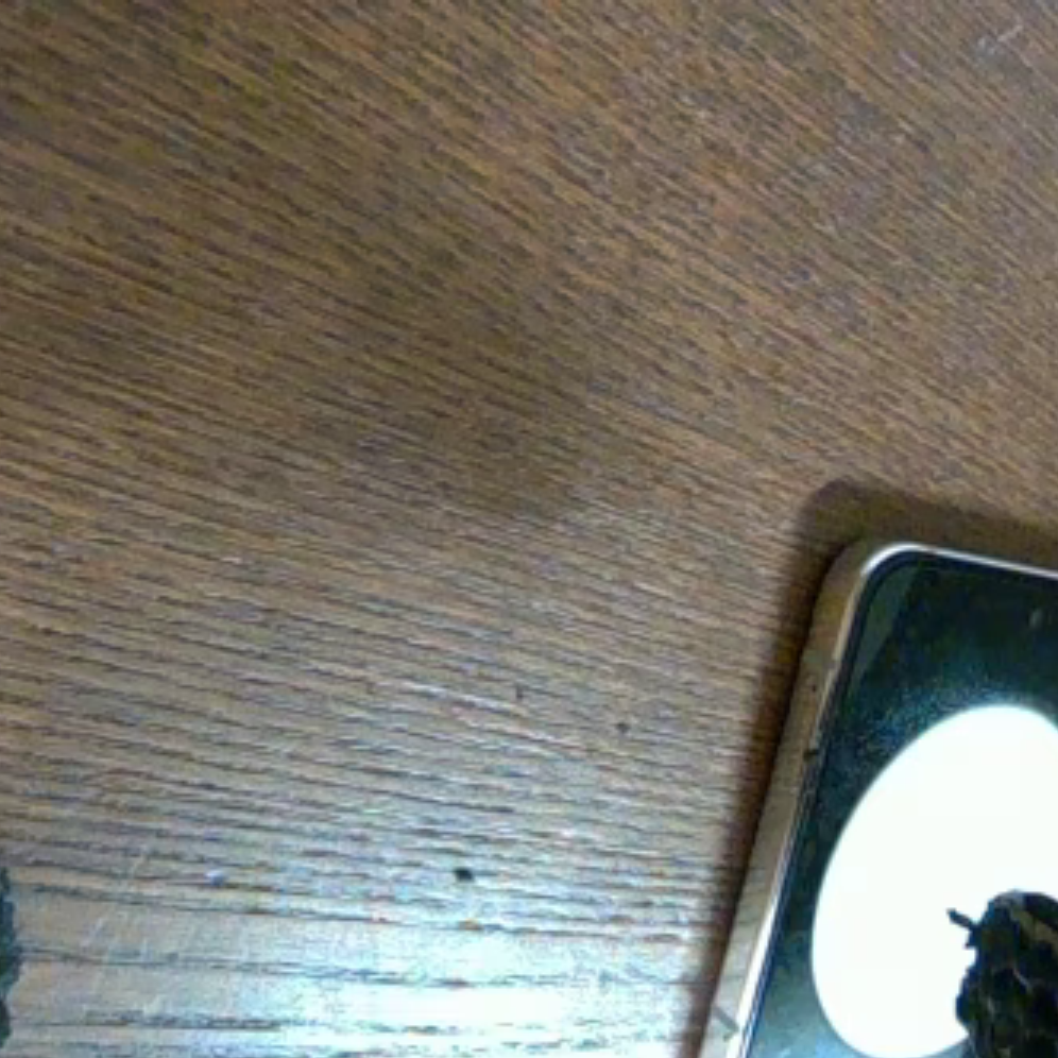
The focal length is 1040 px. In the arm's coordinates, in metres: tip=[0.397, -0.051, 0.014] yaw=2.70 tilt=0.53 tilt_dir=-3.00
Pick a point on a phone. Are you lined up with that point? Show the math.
Phone: at (979, 683)
Spot straight below the gripper: (398, 828)
Offset right in the image ≈ 0.085 m
Offset up in the image ≈ 0.010 m
Image right, in the arm's axes = (cos(yaw), sin(yaw)) = (cos(2.70), sin(2.70)) = (-0.904, 0.427)
Image up, in the arm's axes = (-sin(yaw), cos(yaw)) = (-0.427, -0.904)
Move = offset right × image right + offset up × image up = 0.085 × (-0.904, 0.427) + 0.010 × (-0.427, -0.904) = (-0.081, 0.027) m
Target = tip + move = (0.397, -0.051) + (-0.081, 0.027) = (0.316, -0.024) m
Distance to move = √((-0.081)² + 0.027²) = 0.085 m
Lined up (within 0.02 m)? 0.085 ≥ 0.02, so no
